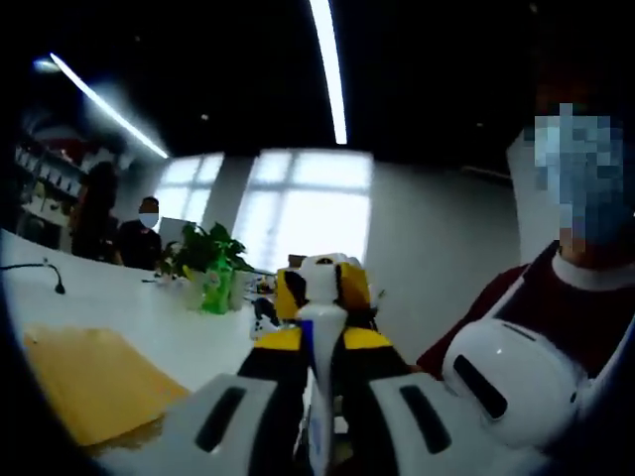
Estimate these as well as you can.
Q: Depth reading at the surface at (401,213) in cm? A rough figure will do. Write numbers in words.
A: Two hundred thirty-eight centimetres
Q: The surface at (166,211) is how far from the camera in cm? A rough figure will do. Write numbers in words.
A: Two hundred ninety-nine centimetres
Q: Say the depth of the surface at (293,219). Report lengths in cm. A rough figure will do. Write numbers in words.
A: Two hundred fifty-eight centimetres
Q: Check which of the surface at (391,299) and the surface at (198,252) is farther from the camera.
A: The surface at (391,299)
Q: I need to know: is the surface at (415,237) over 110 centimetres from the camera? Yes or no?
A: Yes
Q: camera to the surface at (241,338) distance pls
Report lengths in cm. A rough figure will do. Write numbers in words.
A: Forty-eight centimetres
